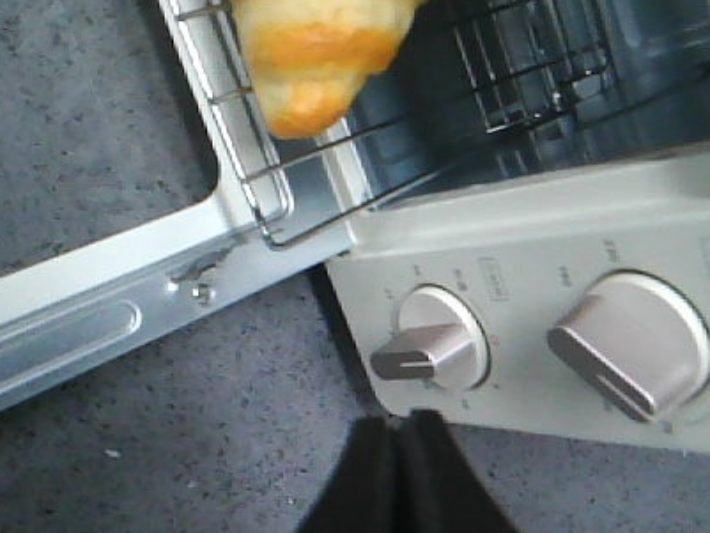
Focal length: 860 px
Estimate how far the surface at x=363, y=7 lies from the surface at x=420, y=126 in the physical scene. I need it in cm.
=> ~10.3 centimetres
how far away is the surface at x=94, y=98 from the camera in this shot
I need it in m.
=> ~0.290 metres
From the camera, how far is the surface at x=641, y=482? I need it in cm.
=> ~46.0 centimetres
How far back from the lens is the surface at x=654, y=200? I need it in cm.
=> ~22.1 centimetres
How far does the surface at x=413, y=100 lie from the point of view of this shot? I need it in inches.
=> ~13.4 inches
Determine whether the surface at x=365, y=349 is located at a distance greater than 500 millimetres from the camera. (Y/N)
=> N
